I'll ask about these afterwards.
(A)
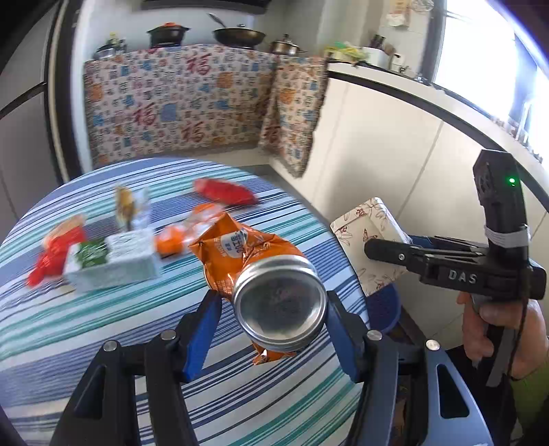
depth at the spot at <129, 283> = 0.194 metres
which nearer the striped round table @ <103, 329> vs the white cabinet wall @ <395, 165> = the striped round table
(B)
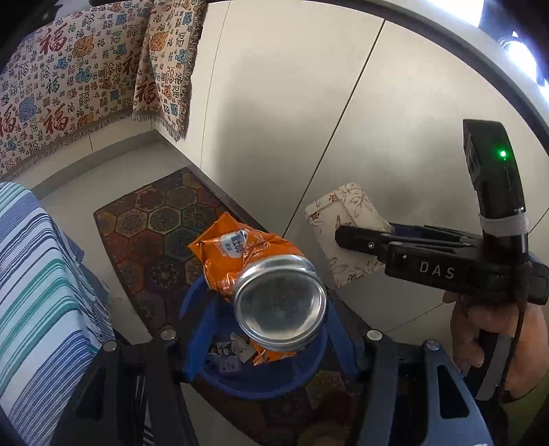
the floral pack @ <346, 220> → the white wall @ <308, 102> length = 0.319 metres
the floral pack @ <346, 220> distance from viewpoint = 0.161 metres
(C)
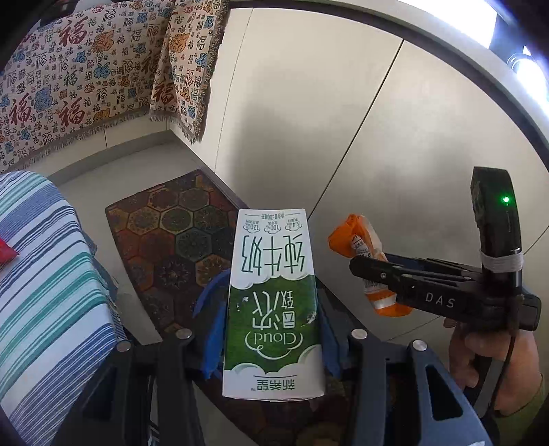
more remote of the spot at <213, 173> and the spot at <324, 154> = the spot at <213, 173>
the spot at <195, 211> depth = 0.765 metres
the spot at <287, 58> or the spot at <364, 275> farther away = the spot at <287, 58>
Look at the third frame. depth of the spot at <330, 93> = 0.339 metres
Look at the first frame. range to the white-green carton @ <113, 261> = 0.169 metres
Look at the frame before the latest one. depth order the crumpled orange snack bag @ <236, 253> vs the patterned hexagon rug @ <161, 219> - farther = the patterned hexagon rug
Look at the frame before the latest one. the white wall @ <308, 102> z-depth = 0.352 metres
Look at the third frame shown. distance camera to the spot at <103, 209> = 0.636 metres
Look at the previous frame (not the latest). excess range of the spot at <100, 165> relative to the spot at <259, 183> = 0.164 metres
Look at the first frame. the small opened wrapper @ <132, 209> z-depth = 0.217 metres
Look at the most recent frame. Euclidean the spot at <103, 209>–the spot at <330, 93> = 0.863 metres
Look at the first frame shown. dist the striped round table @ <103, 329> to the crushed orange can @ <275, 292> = 0.193 metres
